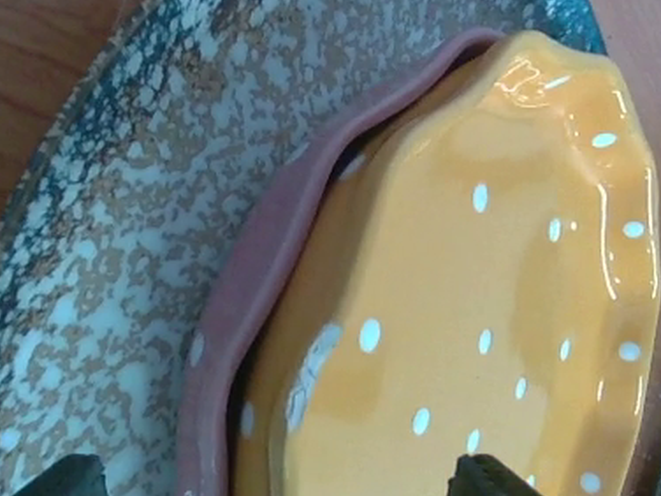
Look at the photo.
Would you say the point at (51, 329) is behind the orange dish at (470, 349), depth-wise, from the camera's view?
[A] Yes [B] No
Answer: B
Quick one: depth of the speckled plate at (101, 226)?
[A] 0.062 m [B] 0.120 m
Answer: B
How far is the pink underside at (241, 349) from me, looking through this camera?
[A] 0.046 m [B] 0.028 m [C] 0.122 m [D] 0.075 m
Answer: C
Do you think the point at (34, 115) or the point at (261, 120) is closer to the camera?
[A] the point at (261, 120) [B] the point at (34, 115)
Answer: B
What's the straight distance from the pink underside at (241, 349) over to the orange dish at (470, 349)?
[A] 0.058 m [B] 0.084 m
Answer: B
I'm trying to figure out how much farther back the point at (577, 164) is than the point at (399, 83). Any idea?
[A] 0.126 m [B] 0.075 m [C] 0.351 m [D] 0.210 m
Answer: B
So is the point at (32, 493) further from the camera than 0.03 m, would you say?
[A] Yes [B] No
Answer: A
